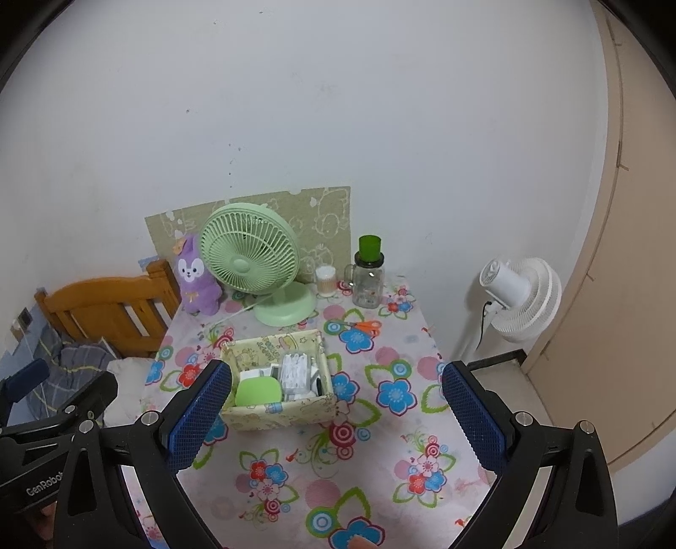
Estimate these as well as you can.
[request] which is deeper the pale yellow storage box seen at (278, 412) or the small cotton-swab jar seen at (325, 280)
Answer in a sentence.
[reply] Given the pale yellow storage box seen at (278, 412) and the small cotton-swab jar seen at (325, 280), the farther one from the lens is the small cotton-swab jar.
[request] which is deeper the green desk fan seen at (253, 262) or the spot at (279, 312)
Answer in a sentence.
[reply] Given the green desk fan seen at (253, 262) and the spot at (279, 312), the farther one from the lens is the spot at (279, 312).
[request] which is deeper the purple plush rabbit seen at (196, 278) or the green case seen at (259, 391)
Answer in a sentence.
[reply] Given the purple plush rabbit seen at (196, 278) and the green case seen at (259, 391), the farther one from the lens is the purple plush rabbit.
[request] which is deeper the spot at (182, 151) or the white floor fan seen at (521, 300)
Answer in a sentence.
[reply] Given the spot at (182, 151) and the white floor fan seen at (521, 300), the farther one from the lens is the white floor fan seen at (521, 300).
